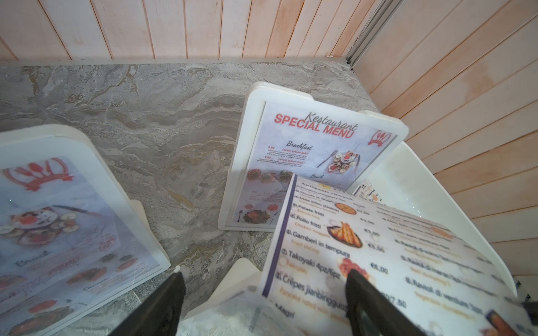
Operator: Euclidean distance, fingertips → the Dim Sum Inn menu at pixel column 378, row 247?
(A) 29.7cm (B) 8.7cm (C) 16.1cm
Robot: B
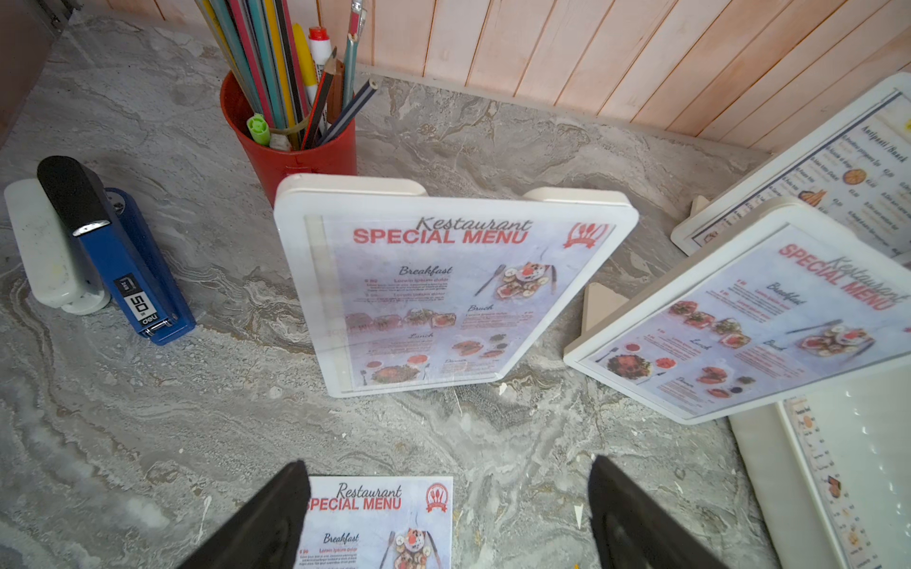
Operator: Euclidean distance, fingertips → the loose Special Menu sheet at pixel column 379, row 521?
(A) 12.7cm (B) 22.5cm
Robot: B
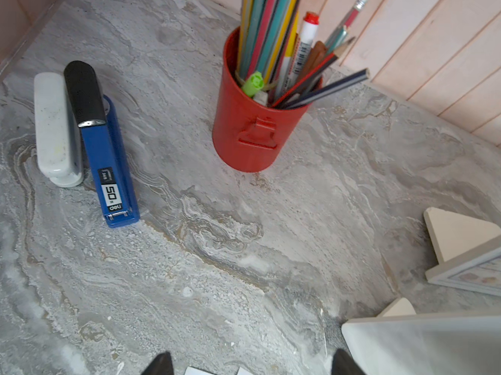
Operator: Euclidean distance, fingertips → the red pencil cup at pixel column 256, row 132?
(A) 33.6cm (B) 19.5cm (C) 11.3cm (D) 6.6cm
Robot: B
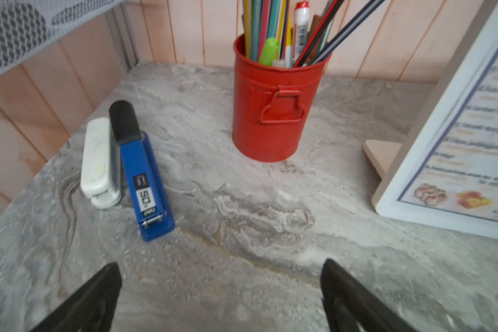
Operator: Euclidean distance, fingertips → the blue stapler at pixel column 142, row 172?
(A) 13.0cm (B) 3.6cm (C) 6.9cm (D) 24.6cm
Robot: A
